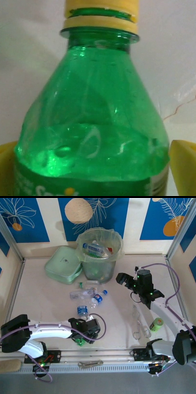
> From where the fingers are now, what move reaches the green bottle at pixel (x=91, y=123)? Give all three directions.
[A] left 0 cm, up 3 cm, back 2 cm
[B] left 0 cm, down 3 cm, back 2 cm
[A] left 0 cm, up 3 cm, back 2 cm
